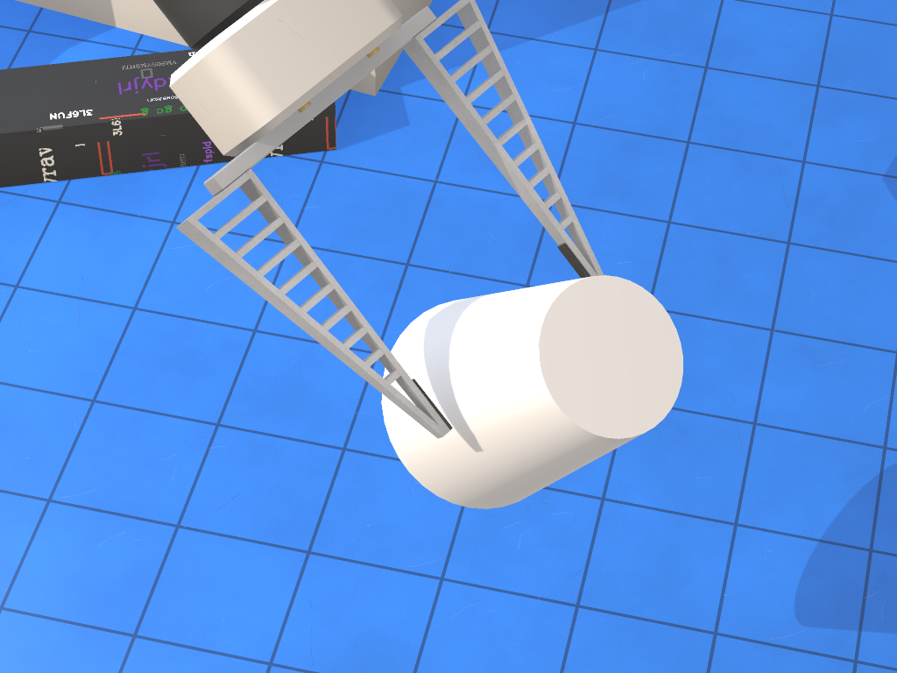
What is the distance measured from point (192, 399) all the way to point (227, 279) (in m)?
0.077

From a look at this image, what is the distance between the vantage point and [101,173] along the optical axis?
3.734 ft

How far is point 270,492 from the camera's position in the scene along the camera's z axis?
3.306 feet

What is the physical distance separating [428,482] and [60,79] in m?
0.399

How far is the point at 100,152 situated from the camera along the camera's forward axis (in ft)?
3.698

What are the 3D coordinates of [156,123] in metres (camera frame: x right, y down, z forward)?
(-0.144, -0.105, 1.120)

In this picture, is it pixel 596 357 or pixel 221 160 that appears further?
pixel 221 160

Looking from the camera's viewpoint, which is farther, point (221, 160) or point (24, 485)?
point (221, 160)

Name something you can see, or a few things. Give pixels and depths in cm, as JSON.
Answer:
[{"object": "cup", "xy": [533, 385], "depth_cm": 75.4}]

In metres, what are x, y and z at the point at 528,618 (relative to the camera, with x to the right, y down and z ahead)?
(0.034, 0.120, 0.964)

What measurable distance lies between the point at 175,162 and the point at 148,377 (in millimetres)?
139

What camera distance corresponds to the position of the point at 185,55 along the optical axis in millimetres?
1146

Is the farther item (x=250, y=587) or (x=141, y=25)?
(x=141, y=25)

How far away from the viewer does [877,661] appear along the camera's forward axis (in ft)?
3.124

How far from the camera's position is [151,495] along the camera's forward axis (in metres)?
1.005

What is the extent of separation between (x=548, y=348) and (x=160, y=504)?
30.6cm

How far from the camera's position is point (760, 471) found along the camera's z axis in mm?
1020

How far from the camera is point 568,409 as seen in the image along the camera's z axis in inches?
29.55
